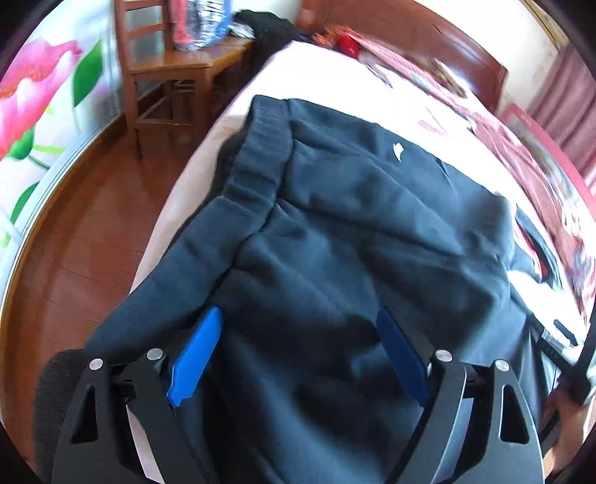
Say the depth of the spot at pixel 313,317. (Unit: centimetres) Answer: roughly 11.5 centimetres
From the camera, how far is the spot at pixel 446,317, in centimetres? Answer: roughly 12.7 centimetres
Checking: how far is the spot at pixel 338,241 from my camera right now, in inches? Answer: roughly 5.7 inches
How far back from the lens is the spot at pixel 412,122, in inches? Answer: roughly 17.3 inches
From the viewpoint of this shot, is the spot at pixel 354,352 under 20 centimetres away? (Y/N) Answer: Y
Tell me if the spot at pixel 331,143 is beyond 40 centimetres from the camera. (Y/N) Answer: N
